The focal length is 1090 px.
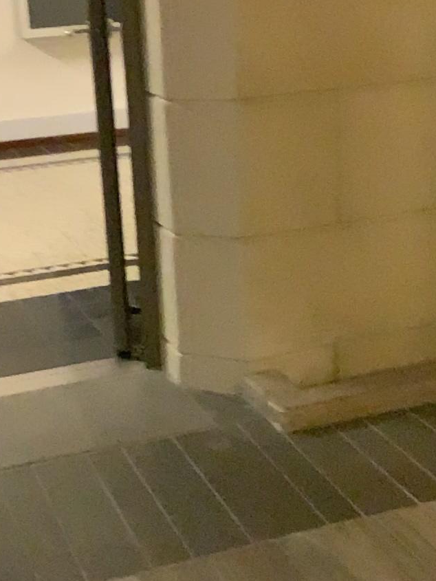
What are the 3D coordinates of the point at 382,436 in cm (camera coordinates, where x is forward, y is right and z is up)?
(312, 47, -42)

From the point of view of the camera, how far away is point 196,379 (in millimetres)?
3449

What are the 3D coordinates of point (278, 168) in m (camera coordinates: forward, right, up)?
(3.25, 0.18, 0.36)

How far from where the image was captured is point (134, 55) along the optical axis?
335 cm

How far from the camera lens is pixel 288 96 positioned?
10.5 feet

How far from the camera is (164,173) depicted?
330cm

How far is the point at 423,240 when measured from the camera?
3517mm

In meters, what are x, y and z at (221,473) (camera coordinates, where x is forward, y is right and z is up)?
(2.94, 0.01, -0.49)

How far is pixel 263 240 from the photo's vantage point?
3306mm

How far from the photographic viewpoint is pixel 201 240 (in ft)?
10.9

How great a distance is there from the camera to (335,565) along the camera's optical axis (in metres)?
2.52

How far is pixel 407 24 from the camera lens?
328cm
